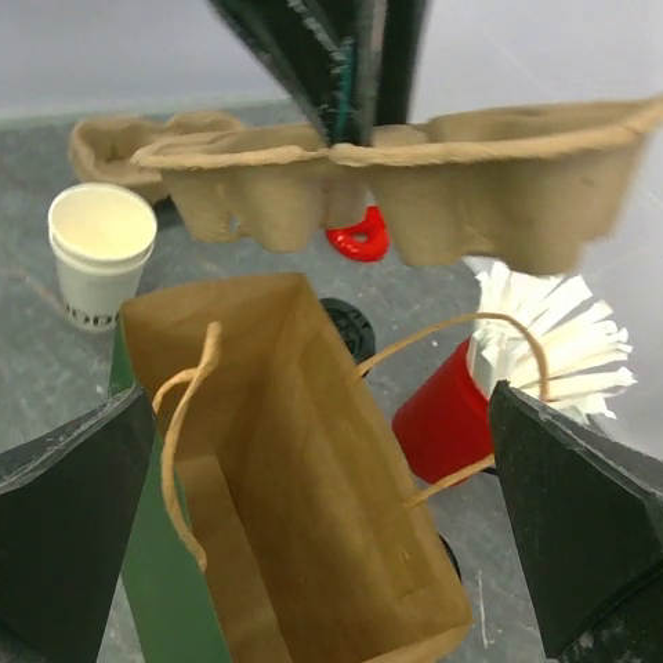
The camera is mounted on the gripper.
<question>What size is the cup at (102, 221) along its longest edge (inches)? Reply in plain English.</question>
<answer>The overall length of the cup at (102, 221) works out to 5.6 inches.</answer>
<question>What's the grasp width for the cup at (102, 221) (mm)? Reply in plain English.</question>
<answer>Width-wise, the cup at (102, 221) comes in at 75 millimeters.</answer>
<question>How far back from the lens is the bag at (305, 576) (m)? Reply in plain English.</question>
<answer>The bag at (305, 576) sits 0.429 meters from the camera.</answer>
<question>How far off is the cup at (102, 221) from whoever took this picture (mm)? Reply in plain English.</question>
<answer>Measured from the camera, the cup at (102, 221) is 521 millimeters away.</answer>
